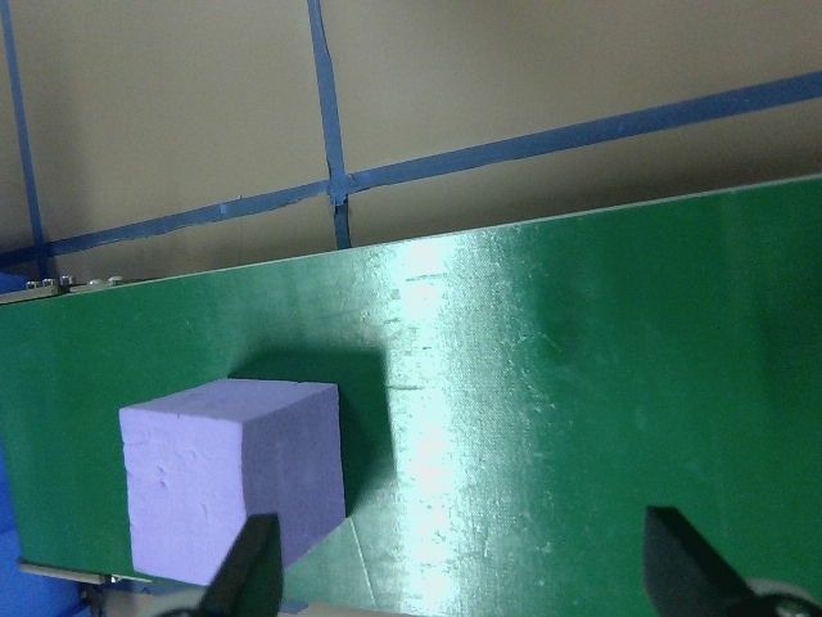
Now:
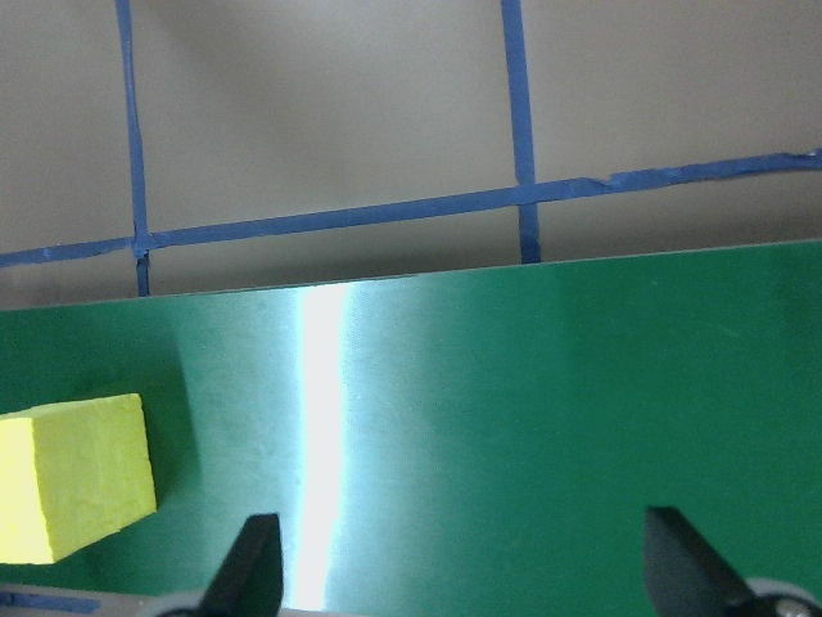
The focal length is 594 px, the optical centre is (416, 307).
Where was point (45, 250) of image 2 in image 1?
[222, 206]
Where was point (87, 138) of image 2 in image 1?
[264, 68]
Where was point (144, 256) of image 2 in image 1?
[343, 202]
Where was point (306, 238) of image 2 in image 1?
[555, 161]
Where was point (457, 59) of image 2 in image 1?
out of view
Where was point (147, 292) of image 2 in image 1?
[346, 245]
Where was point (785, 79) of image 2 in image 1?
out of view
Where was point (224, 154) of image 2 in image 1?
[438, 67]
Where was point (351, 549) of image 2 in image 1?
hidden
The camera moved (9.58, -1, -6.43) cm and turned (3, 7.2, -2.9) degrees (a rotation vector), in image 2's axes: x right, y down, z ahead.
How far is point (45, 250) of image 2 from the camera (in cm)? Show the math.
Match in image 1: (222, 206)
Lens distortion: small
Without the rotation = (222, 206) rotated by (-3, -7.2, 2.9) degrees = (142, 222)
Parallax in x = 142 - 45 = 97 px
Pixels from centre = 142 - 416 = -274 px
Depth = (focal length * move right - pixels from centre * move ahead) / parallax = (594 * 9.58 - (-274) * (-6.43)) / 97 = (5690.52 - 1761.82) / 97 = 3928.7 / 97 = 40.5 cm
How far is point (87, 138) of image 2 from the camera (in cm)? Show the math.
Match in image 1: (264, 68)
Lens distortion: small
Without the rotation = (264, 68) rotated by (-3, -7.2, 2.9) degrees = (197, 85)
Parallax in x = 197 - 87 = 110 px
Pixels from centre = 197 - 416 = -219 px
Depth = (focal length * move right - pixels from centre * move ahead) / parallax = (594 * 9.58 - (-219) * (-6.43)) / 110 = (5690.52 - 1408.17) / 110 = 4282.35 / 110 = 38.9 cm
